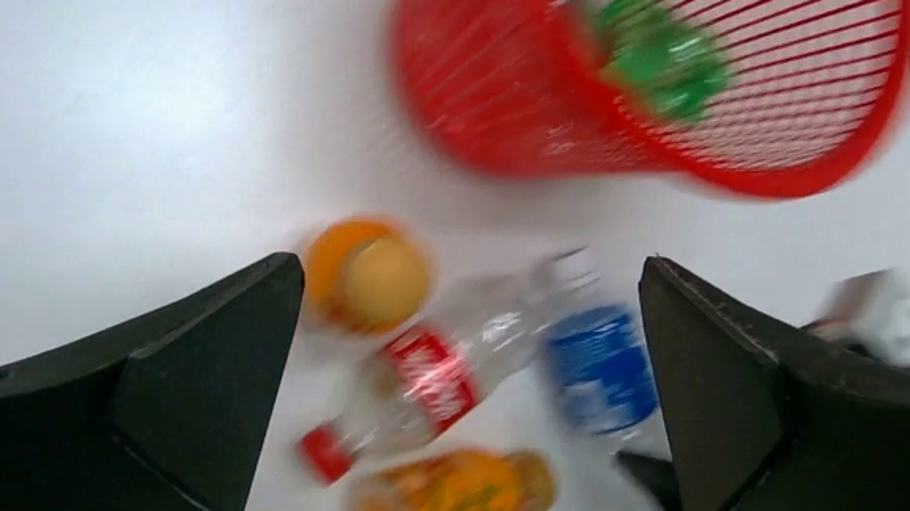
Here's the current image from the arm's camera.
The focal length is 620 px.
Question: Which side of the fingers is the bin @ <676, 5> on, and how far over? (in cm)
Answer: About 12.7 cm to the right.

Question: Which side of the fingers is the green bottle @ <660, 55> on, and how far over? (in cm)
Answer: About 10.3 cm to the right.

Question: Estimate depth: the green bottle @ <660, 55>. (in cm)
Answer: The camera is 35.9 cm from the green bottle @ <660, 55>.

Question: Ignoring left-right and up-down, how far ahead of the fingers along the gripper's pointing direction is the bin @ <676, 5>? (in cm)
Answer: 27.8 cm forward.

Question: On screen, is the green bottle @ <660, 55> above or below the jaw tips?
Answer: The green bottle @ <660, 55> appears above the jaw tips in the shot.

